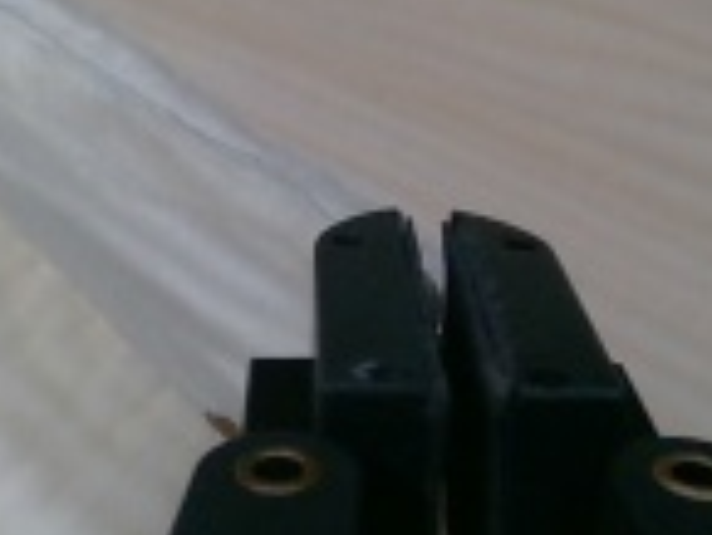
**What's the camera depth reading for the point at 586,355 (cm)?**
7.9

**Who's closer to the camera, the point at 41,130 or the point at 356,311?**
point at 356,311

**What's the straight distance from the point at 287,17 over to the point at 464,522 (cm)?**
17.7

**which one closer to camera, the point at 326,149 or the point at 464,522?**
point at 464,522

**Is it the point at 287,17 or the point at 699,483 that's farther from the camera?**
point at 287,17

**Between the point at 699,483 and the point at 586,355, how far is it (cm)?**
1.2

